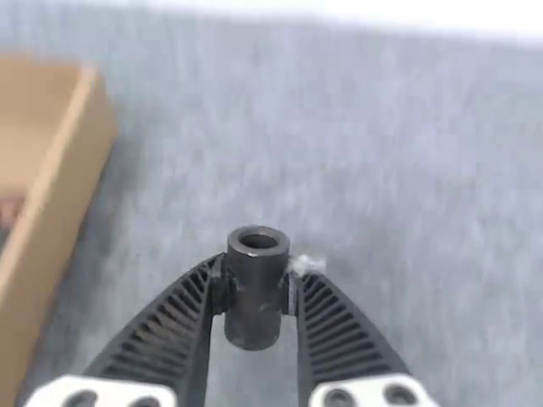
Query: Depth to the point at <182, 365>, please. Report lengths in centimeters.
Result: 8.2 centimeters
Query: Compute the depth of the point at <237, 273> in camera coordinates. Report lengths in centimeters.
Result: 11.0 centimeters
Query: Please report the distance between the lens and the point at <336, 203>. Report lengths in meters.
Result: 0.200 meters
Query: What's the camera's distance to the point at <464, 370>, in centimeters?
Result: 15.8 centimeters
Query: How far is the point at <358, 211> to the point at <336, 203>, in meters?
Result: 0.012 meters
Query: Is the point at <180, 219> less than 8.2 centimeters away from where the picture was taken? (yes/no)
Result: no
